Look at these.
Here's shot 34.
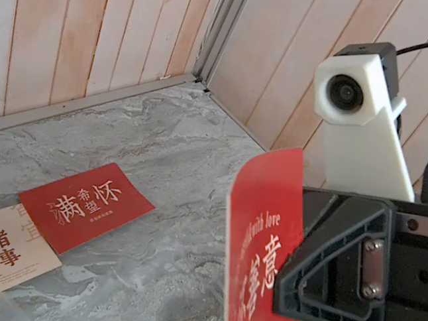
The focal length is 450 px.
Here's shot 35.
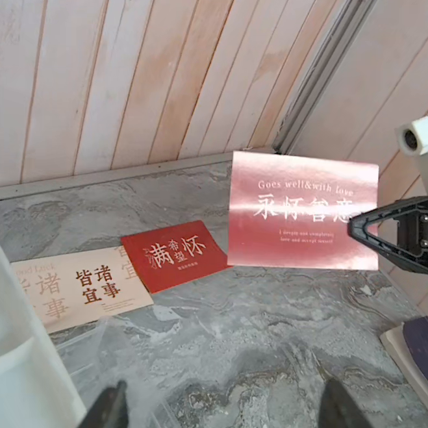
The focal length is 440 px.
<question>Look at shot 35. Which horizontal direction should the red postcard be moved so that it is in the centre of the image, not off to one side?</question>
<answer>left</answer>
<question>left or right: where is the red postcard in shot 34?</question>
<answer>left</answer>
